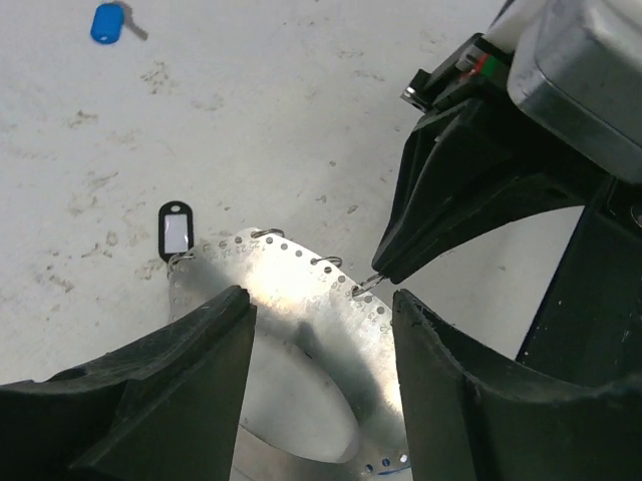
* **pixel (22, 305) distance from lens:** 9.8 inches
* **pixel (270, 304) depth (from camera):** 10.3 inches
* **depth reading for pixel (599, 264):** 13.9 inches
